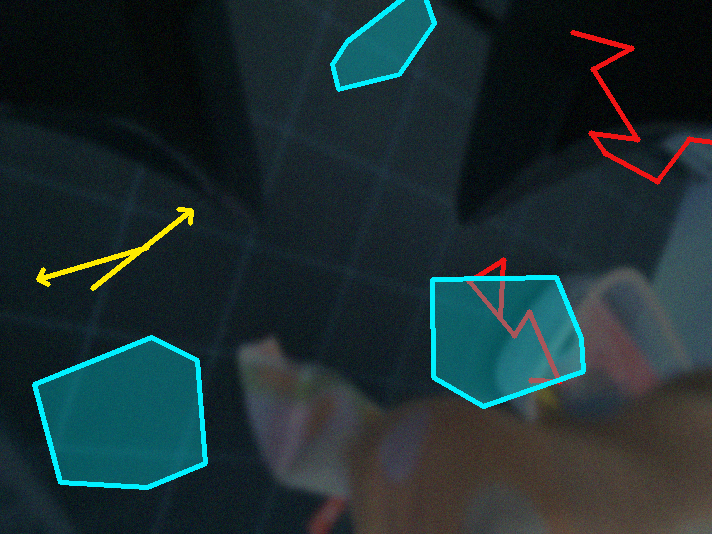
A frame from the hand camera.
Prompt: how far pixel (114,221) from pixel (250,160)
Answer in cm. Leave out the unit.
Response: 26.6

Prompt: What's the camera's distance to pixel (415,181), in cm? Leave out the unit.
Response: 46.9

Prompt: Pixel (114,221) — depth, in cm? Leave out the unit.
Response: 35.1

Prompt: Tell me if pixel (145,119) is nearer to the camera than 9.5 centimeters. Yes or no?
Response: Yes.

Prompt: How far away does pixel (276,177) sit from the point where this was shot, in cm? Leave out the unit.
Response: 40.2

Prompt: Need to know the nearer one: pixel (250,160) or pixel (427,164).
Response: pixel (250,160)

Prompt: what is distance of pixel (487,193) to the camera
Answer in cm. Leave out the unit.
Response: 11.6

